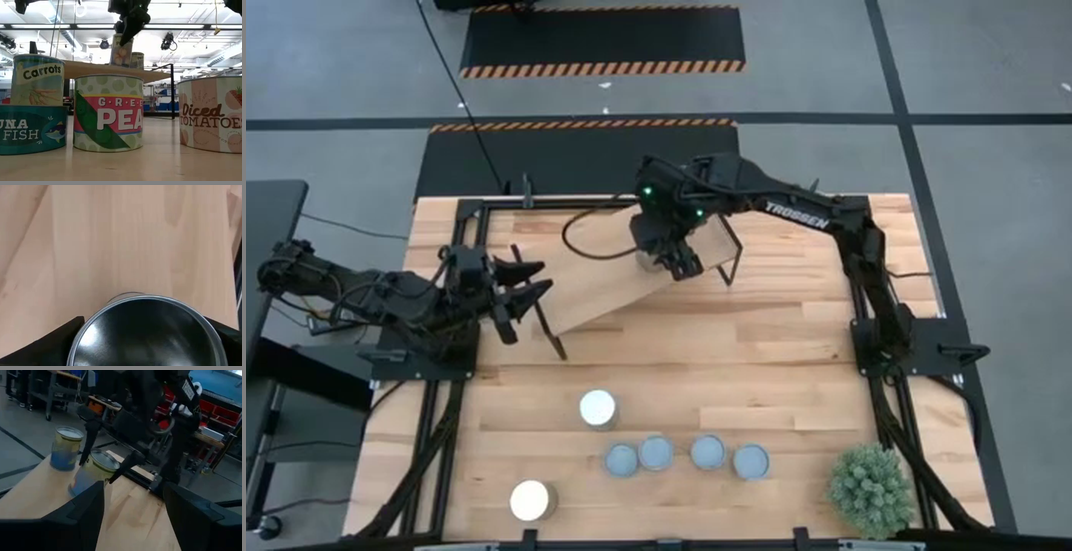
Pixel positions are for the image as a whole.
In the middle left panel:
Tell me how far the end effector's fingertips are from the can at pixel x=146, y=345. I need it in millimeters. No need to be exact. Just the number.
23
